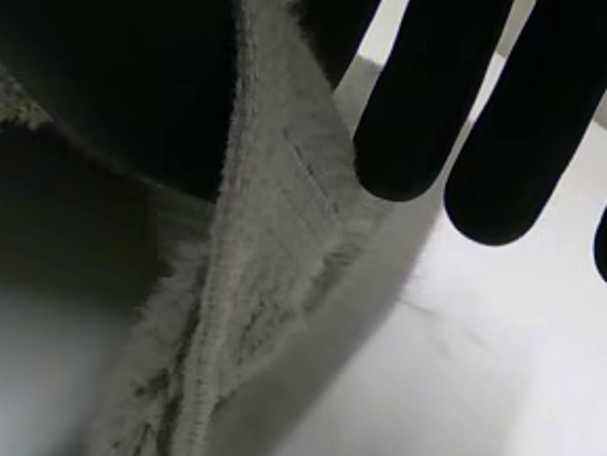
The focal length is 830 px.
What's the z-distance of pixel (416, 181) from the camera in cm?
It's roughly 13.6 cm from the lens.
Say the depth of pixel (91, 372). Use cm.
I'd say 19.7 cm.
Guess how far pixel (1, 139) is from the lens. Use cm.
The depth is 25.0 cm.
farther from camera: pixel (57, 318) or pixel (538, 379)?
The farther one is pixel (538, 379).
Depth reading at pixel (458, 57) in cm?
It's roughly 13.2 cm from the lens.
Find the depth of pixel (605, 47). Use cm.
Its depth is about 12.5 cm.
